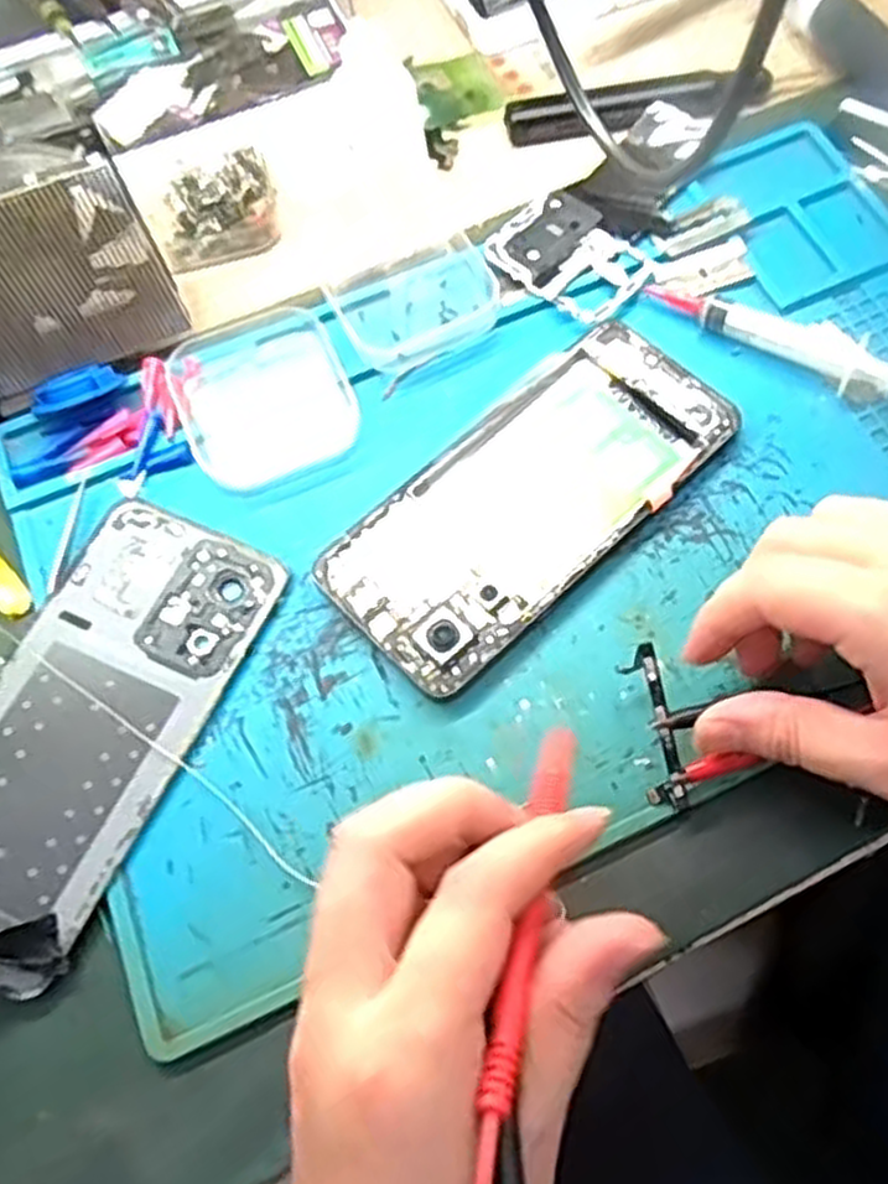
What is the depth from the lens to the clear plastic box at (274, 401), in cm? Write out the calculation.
Opposite edges: (184, 431), (344, 367)
Physical size across the view: about 6.6 cm
Size in the image = sqrt((344 - 184)^2 + (431 - 367)^2) = 172 px
Focal length: about 930 px
Distance = focal length * physical size / size in the image = 930 * 6.6 / 172 = 35.7 cm
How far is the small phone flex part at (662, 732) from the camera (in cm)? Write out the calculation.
Opposite edges: (643, 642), (677, 811)
Physical size across the view: about 5.5 cm
Size in the image = sqrt((677 - 643)^2 + (811 - 642)^2) = 172 px
Distance = focal length * physical size / size in the image = 930 * 5.5 / 172 = 29.7 cm
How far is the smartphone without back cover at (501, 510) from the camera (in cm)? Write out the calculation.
Opposite edges: (370, 641), (678, 363)
Physical size across the view: about 15.3 cm
Size in the image = sqrt((678 - 370)^2 + (641 - 363)^2) = 415 px
Distance = focal length * physical size / size in the image = 930 * 15.3 / 415 = 34.3 cm
